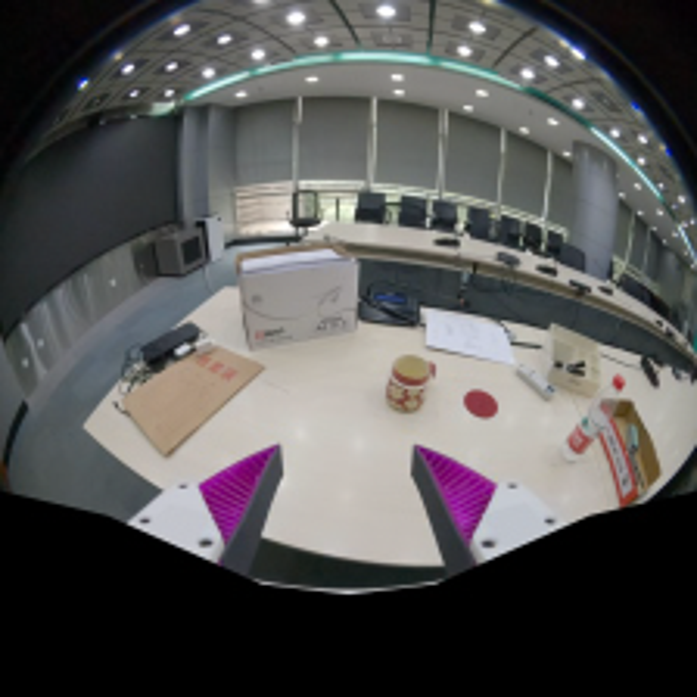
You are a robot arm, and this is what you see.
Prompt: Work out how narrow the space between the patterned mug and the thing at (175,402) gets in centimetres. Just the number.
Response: 30.1

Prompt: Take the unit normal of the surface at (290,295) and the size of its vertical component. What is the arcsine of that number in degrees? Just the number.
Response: 1

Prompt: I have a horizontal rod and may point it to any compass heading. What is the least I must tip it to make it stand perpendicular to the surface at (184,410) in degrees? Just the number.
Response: 89

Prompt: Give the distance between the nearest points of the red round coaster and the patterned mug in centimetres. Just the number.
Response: 9.1

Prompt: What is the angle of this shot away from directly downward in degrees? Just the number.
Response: 55

